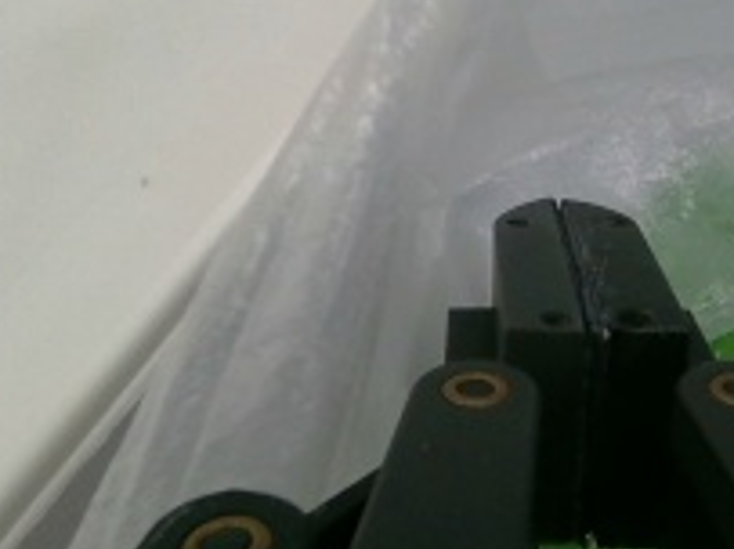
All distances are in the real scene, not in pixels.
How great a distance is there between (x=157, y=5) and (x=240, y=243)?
4.3cm

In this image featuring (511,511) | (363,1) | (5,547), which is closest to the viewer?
(511,511)

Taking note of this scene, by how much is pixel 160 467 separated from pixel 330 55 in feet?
0.223

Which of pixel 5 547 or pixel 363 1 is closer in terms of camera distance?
pixel 5 547

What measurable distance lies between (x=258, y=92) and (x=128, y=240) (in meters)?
0.030

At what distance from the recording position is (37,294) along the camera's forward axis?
113 mm

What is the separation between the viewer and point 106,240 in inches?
4.56

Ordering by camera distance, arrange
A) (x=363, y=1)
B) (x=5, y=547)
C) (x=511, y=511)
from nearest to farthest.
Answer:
1. (x=511, y=511)
2. (x=5, y=547)
3. (x=363, y=1)

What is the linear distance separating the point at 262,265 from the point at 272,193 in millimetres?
13

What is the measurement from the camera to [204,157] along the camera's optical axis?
12.1 cm

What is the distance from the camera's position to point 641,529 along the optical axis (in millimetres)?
80

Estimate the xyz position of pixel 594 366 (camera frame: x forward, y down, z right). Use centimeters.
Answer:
(7.8, 0.9, 2.3)

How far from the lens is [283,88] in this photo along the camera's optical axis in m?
0.126

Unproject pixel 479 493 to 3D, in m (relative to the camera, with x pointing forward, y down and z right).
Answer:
(0.060, 0.017, 0.009)

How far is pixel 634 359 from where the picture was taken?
0.077 m

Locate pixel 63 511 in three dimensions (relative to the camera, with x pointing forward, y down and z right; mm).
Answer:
(106, 30, -38)

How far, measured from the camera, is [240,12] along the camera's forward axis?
0.129 m

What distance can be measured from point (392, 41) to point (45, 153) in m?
0.053

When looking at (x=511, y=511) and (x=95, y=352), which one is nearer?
(x=511, y=511)

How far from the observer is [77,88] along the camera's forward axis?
12.1 cm

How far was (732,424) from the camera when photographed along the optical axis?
6.4cm

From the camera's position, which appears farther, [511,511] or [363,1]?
[363,1]
